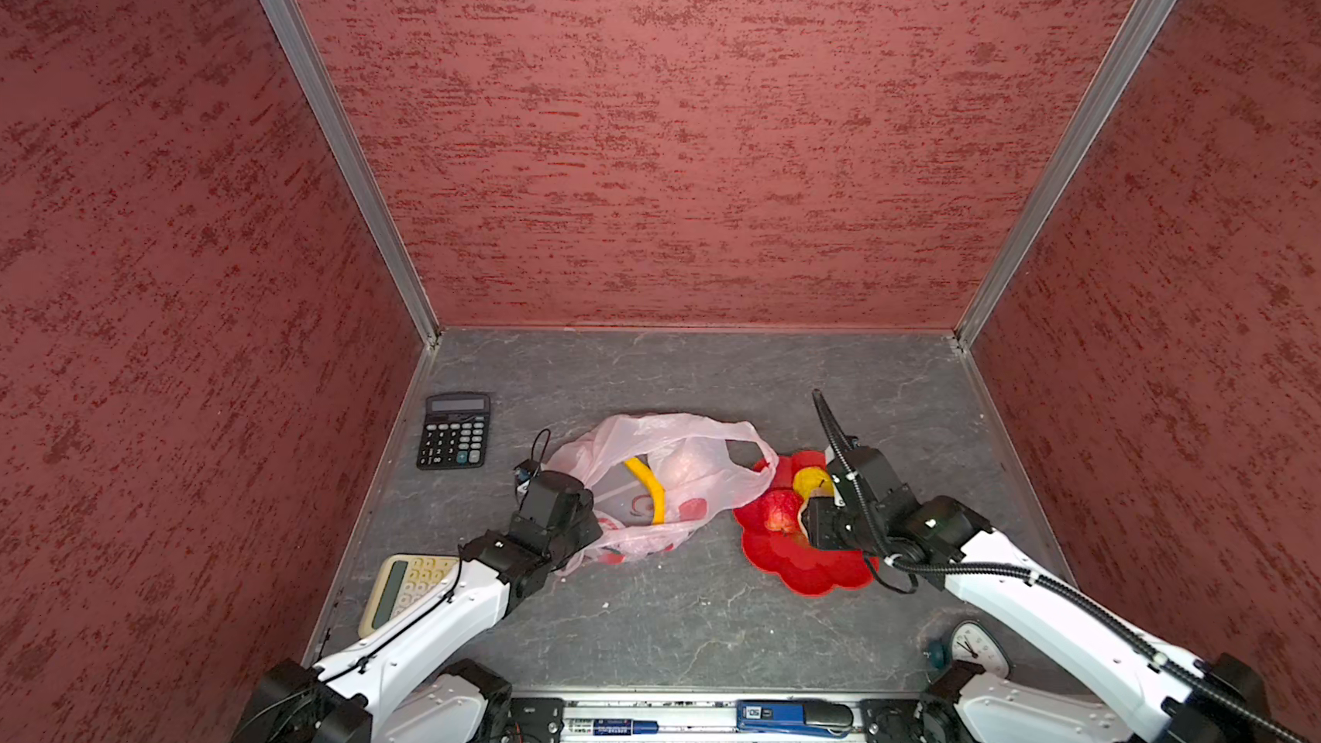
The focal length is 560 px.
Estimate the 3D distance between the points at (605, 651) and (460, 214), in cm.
79.8
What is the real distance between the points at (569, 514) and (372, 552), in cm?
45.0
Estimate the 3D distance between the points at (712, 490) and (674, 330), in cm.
45.9
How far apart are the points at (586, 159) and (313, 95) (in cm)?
41.8
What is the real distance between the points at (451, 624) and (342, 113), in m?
0.825
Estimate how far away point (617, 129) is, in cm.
91.6
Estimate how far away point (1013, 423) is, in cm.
112.7
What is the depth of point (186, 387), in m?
0.645
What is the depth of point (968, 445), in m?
1.066
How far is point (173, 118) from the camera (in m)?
0.628
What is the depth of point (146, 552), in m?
0.600
